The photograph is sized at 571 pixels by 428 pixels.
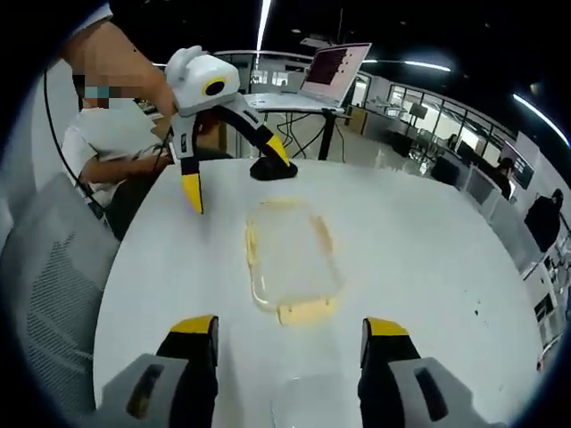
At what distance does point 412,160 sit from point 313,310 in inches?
191.91

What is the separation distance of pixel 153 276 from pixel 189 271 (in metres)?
0.054

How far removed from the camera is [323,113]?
16.77 inches

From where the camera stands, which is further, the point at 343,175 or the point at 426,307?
the point at 343,175

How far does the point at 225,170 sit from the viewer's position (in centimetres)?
39.8

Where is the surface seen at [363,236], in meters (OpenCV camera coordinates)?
(0.127, 0.015, 0.293)

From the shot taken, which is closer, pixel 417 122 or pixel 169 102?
pixel 169 102

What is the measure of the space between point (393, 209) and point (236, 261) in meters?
0.345

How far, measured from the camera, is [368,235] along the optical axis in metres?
0.296

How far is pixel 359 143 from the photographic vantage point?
355.2cm

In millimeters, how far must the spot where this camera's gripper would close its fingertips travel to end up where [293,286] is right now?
88

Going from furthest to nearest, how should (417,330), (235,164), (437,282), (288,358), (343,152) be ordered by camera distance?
(343,152) > (235,164) > (437,282) > (417,330) > (288,358)

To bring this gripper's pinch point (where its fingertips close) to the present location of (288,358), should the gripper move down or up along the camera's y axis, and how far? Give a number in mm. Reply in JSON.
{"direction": "down", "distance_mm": 73}

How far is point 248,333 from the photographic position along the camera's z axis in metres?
0.168

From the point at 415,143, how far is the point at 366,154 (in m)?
1.879

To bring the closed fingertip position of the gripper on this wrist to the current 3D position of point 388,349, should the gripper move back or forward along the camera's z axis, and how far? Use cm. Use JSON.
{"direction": "back", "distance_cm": 6.1}

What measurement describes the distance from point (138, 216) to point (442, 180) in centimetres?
428.0

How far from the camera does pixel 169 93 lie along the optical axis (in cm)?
17.7

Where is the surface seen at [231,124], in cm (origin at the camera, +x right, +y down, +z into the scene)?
(-7.8, -14.6, 22.8)

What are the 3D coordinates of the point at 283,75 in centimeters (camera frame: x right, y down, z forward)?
(-9.4, -406.4, 377.4)

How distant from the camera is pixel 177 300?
7.00 inches

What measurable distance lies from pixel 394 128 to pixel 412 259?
4971 millimetres

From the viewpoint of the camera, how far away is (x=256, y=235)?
26.7 cm

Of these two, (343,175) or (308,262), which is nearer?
(308,262)

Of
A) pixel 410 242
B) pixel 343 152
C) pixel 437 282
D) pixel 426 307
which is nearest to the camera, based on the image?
pixel 426 307

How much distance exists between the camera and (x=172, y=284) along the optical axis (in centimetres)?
19.0

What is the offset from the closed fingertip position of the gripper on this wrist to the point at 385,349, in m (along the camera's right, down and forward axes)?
(0.036, 0.003, -0.061)
